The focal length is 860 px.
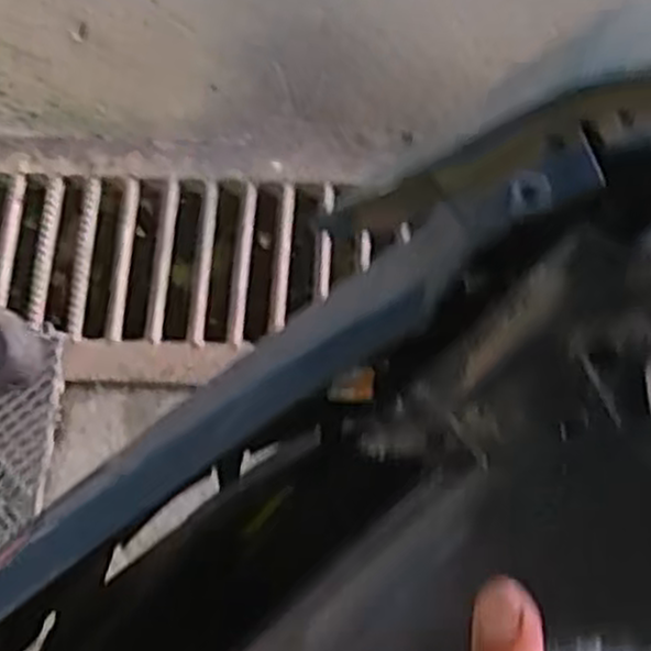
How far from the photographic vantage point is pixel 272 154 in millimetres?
1116

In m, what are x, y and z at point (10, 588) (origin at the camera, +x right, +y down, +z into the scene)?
(-0.146, 0.123, 0.419)

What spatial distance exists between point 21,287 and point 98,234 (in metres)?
0.140

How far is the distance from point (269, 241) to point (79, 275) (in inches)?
10.19

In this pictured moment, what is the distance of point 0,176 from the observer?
1.151 metres

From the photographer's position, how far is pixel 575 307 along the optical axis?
30.0 centimetres

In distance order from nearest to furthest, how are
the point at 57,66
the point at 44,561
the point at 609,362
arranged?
1. the point at 609,362
2. the point at 44,561
3. the point at 57,66

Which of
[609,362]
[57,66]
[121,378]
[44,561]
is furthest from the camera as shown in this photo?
[57,66]

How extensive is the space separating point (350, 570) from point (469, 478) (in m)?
0.055

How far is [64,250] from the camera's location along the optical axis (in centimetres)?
126.2

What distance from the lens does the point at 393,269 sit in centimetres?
48.9

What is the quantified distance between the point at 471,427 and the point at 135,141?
94.2 cm

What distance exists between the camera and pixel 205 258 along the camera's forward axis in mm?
1221

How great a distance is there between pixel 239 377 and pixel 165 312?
82.0 cm

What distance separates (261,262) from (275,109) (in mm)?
211

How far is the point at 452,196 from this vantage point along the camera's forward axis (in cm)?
35.2

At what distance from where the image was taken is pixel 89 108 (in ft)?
3.818

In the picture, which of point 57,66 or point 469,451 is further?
point 57,66

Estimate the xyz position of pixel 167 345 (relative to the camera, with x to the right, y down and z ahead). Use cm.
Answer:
(-19.1, 2.5, 107.2)

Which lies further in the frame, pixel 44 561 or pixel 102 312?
pixel 102 312

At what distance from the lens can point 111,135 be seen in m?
1.157

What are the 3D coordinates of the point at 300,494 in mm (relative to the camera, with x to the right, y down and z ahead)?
(-17, 119, 612)
